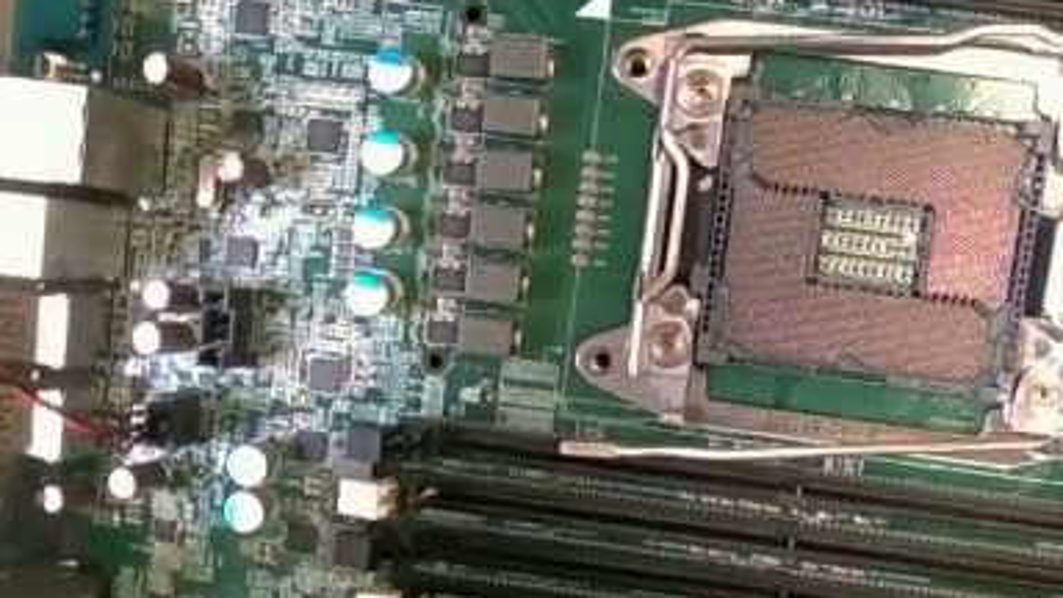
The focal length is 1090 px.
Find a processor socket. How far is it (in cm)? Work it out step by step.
Pixel: (873, 242)
Edge pixels: (843, 440), (892, 33)
Span in pixels = sqrt((892 - 843)^2 + (440 - 33)^2) = 410 px
True span: about 7.5 cm
Distance = focal length * true span / span in pixels = 1090 * 7.5 / 410 = 19.9 cm
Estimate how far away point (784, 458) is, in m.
0.208
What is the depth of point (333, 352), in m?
0.215
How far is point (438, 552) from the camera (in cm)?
21.2
